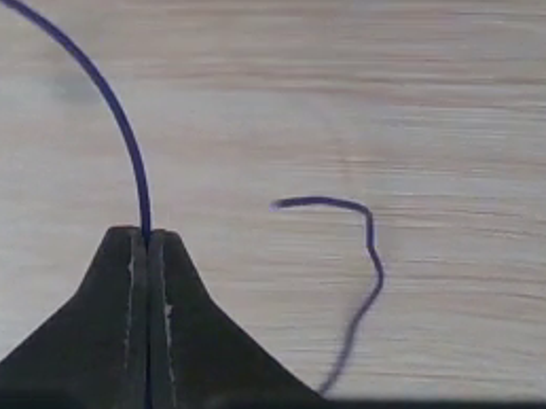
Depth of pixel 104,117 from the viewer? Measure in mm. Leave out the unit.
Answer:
209
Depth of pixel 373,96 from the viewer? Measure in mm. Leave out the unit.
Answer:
226
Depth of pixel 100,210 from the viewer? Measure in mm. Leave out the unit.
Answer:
219
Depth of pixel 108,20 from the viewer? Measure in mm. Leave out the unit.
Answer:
200
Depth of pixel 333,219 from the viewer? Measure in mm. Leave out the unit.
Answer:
238
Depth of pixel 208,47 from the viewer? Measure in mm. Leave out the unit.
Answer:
209
